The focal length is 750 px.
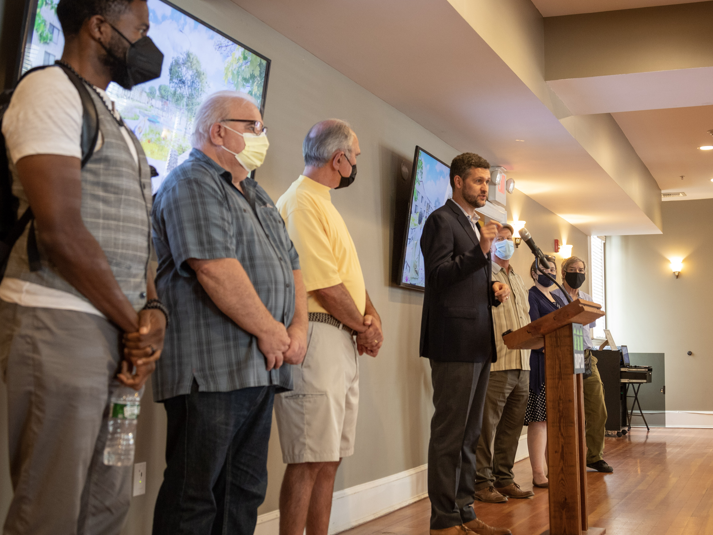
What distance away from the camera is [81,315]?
1.38 m

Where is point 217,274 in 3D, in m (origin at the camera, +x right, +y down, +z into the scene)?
(-0.33, 0.02, 1.79)

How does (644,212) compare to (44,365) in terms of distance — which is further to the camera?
(644,212)

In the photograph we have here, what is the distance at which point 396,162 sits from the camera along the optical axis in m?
4.28

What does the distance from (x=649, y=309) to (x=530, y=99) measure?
271 inches

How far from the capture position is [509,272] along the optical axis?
4.51m

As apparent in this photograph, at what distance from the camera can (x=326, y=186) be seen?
8.48 ft

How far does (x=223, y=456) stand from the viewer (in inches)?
70.3

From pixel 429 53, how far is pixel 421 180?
1055 mm

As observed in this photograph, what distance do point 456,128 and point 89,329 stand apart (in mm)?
3659

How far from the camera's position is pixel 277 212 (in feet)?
7.01

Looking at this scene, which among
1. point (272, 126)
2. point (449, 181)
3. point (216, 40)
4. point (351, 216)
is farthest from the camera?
point (449, 181)

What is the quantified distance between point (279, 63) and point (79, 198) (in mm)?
1983

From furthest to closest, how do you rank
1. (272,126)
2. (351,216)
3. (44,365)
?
(351,216), (272,126), (44,365)

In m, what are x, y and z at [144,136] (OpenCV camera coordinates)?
(-0.66, -0.41, 2.34)

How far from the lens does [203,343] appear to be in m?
1.80

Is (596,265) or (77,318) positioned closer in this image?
(77,318)

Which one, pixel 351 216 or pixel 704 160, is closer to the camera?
pixel 351 216

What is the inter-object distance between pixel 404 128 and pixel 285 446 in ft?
8.38

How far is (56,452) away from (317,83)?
250 centimetres

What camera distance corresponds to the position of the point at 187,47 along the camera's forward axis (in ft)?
8.23

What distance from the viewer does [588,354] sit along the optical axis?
4686 mm

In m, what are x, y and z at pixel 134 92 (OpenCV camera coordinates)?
(-0.68, -0.54, 2.29)
